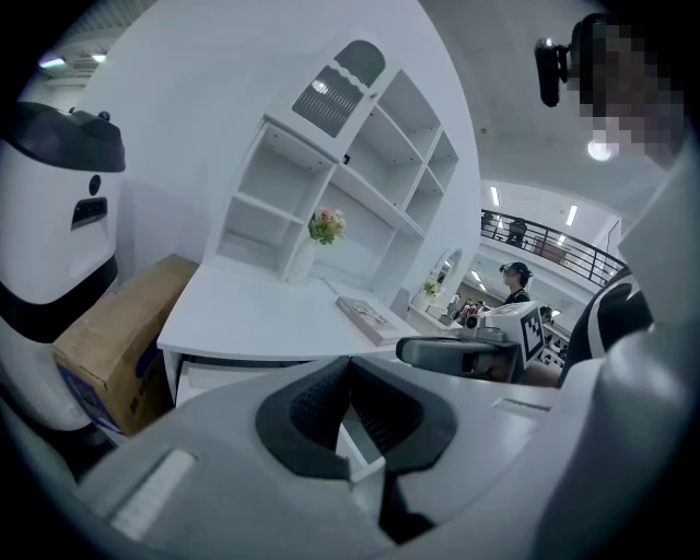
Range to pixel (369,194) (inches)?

29in

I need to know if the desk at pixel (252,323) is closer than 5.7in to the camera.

no

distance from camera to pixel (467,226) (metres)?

1.85m

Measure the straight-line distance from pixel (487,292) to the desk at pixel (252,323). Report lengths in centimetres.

632cm

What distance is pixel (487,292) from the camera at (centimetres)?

451cm

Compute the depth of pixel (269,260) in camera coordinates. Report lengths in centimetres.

77cm

